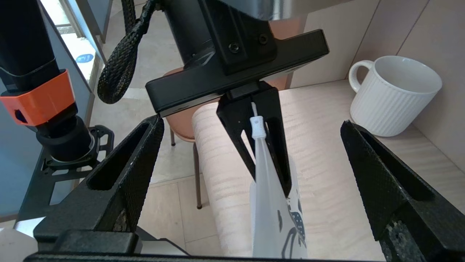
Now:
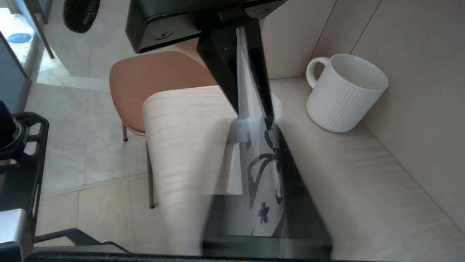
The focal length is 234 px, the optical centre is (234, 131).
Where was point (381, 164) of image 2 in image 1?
[437, 170]
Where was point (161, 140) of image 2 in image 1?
[211, 149]
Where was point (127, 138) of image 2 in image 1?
[175, 142]
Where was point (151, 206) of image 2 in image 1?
[198, 207]
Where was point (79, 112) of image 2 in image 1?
[133, 120]
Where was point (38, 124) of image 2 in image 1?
[106, 135]
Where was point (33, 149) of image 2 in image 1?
[103, 157]
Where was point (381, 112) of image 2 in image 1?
[436, 114]
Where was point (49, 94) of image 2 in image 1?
[109, 105]
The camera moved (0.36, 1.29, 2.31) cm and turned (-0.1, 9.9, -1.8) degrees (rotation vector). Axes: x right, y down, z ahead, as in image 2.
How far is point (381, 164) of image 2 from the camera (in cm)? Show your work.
Match in image 1: (437, 170)
Lens distortion: small
Without the rotation = (437, 170) rotated by (0.1, -9.9, 1.8) degrees = (374, 170)
Disparity in x = 374 - 381 = -7 px, too small to triangulate
Estimated depth ≈ 35.2 cm
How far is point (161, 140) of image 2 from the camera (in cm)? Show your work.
Match in image 1: (211, 149)
Lens distortion: small
Without the rotation = (211, 149) rotated by (0.1, -9.9, 1.8) degrees = (168, 148)
Disparity in y = 148 - 140 = 8 px, too small to triangulate
Estimated depth ≈ 32.8 cm
